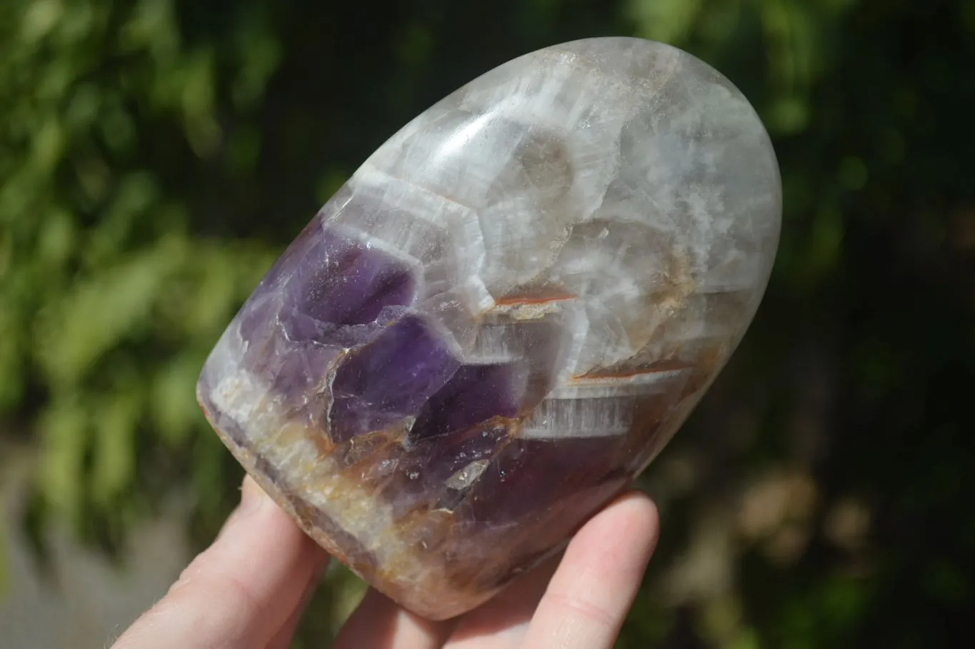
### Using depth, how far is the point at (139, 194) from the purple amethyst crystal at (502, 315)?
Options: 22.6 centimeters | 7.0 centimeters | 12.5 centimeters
12.5 centimeters

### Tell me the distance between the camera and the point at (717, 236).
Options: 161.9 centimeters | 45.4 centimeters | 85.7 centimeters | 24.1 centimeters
24.1 centimeters

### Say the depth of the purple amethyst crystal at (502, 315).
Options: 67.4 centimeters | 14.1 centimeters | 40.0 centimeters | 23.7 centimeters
23.7 centimeters

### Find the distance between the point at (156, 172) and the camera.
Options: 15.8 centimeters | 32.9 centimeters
32.9 centimeters

